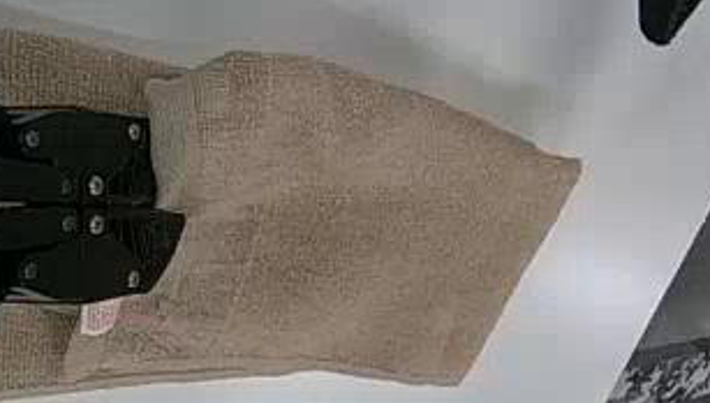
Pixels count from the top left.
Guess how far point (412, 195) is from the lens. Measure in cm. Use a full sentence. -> The camera is separated from point (412, 195) by 26.8 centimeters.
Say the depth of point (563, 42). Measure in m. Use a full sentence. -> Along the camera's viewing axis, point (563, 42) is 0.305 meters out.
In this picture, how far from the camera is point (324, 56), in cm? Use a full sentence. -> The camera sees point (324, 56) at a depth of 24.1 centimeters.
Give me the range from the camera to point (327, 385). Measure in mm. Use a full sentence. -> Looking through the camera, point (327, 385) is about 339 millimeters away.
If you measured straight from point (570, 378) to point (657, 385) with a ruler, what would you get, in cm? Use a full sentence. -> The distance of point (570, 378) from point (657, 385) is about 291.1 centimeters.
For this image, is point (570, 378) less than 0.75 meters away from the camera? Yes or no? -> Yes
